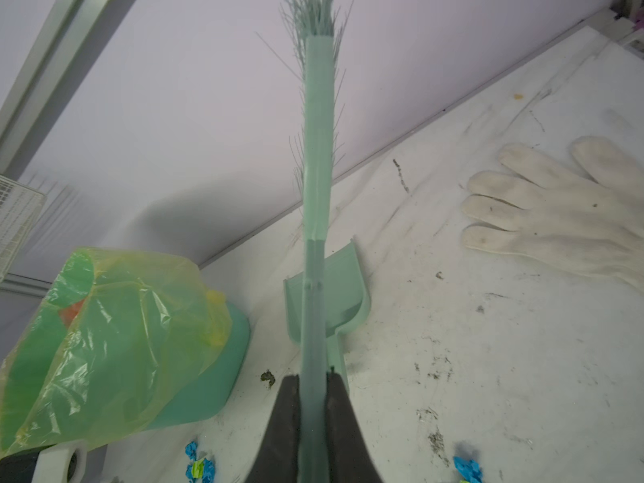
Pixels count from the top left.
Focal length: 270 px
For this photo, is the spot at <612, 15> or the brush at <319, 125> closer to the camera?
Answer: It's the brush at <319, 125>.
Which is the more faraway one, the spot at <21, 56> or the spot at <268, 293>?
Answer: Farther: the spot at <268, 293>
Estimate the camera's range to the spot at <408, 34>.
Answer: Estimated at 0.355m.
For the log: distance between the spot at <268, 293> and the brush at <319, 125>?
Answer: About 0.448m, straight-line.
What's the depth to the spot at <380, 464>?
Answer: It's roughly 0.317m from the lens.
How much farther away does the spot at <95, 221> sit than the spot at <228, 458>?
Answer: The spot at <95, 221> is 0.094m farther back.
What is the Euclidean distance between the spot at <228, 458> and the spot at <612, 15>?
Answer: 0.795m or so.
